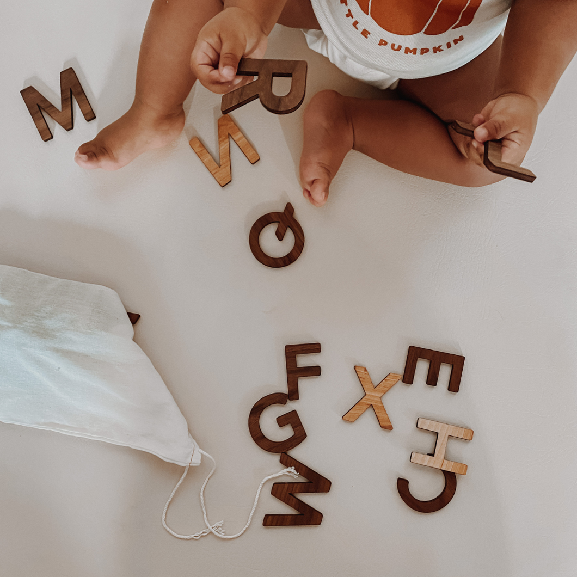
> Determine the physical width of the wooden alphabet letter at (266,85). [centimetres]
Approximately 4.6 cm
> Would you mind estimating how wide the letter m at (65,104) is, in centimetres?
Approximately 6.2 cm
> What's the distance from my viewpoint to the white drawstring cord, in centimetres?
Approximately 77.1 cm
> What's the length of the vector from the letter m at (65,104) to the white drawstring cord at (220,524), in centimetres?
Approximately 47.1 cm
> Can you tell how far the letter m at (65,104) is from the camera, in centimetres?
Approximately 83.8 cm
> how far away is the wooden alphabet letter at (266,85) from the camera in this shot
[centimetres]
Approximately 64.2 cm
